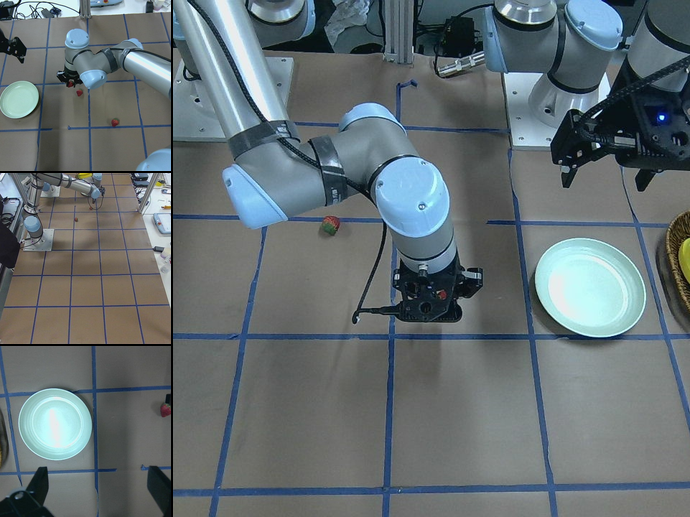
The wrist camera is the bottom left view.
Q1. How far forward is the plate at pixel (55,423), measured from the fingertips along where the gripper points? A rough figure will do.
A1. 31 cm

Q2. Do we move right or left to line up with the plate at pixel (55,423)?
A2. Left

